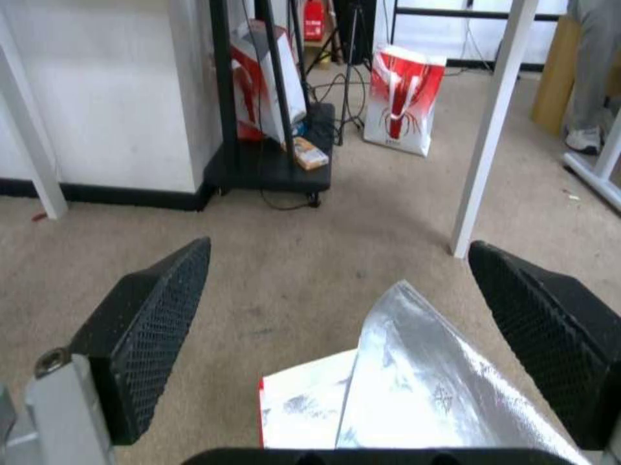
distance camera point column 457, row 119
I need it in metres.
1.744 m.
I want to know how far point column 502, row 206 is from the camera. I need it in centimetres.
110.7 cm.
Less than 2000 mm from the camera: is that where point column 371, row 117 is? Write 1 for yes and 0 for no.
1
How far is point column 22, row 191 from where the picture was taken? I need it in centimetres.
102.8 cm.
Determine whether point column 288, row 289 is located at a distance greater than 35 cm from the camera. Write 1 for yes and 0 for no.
1
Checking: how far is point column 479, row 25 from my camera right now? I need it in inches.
98.9 in.
